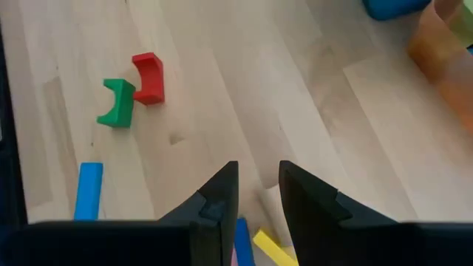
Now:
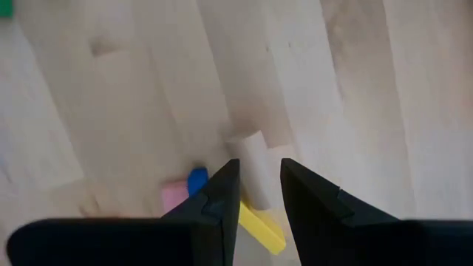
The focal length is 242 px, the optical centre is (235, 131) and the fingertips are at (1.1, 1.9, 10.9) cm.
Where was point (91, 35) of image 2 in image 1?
[171, 132]
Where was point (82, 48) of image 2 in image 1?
[165, 140]
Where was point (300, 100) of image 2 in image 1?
[308, 160]
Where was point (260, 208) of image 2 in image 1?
[286, 244]
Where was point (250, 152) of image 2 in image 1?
[274, 199]
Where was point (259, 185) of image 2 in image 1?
[283, 224]
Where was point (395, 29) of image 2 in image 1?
[368, 107]
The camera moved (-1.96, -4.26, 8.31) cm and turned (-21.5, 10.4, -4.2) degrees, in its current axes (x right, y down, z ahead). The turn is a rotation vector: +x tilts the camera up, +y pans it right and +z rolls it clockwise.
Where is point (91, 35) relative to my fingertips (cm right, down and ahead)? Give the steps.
In image 1: (171, 132)
Lens distortion: small
With the camera's turn undone = (171, 132) rotated by (21.5, -10.4, 4.2) degrees = (117, 26)
Disparity in x = 117 - 91 = 26 px
Pixels from centre = 117 - 235 = -118 px
Depth = (focal length × move right - pixels from centre × move ahead) / disparity = (242 × (-1.96) - (-118) × 8.31) / 26 = (-474.32 - (-980.58)) / 26 = 506.26 / 26 = 19.5 cm
Right of the camera ≈ -11.8 cm
Down from the camera ≈ -7.8 cm
Offset = (right, down, depth) - fingertips = (-11.8, -7.8, 19.5) - (1.1, 1.9, 10.9) = (-12.9, -9.7, 8.6) cm
Between the fingers? no
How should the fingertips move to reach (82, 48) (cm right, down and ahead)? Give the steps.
In image 1: (165, 140)
Lens distortion: small
With the camera's turn undone = (165, 140) rotated by (21.5, -10.4, 4.2) degrees = (110, 35)
Disparity in x = 110 - 82 = 28 px
Pixels from centre = 110 - 235 = -125 px
Depth = (focal length × move right - pixels from centre × move ahead) / disparity = (242 × (-1.96) - (-125) × 8.31) / 28 = (-474.32 - (-1038.75)) / 28 = 564.43 / 28 = 20.2 cm
Right of the camera ≈ -13.0 cm
Down from the camera ≈ -7.0 cm
Offset = (right, down, depth) - fingertips = (-13.0, -7.0, 20.2) - (1.1, 1.9, 10.9) = (-14.1, -8.9, 9.3) cm
Between the fingers? no
